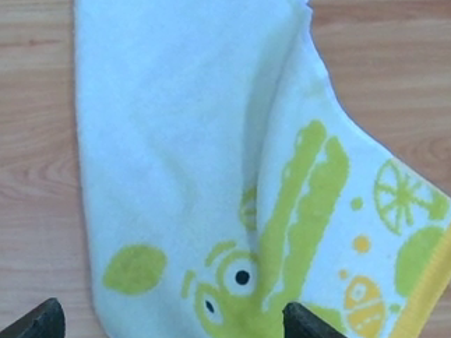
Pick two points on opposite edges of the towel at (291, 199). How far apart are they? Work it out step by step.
Real span ~ 23.1 cm
Edges: (85, 215), (435, 188)
Apparent span = sqrt((435 - 85)**2 + (215 - 188)**2) = 351 px
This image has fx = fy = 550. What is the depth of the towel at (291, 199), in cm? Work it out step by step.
Depth = focal length * real span / apparent span = 550 * 23.1 / 351 = 36.2 cm
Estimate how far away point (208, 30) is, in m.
0.343
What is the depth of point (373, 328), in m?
0.359
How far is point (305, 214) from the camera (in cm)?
35.4
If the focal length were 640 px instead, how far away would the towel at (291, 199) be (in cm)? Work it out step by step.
Depth = focal length * real span / apparent span = 640 * 23.1 / 351 = 42.1 cm
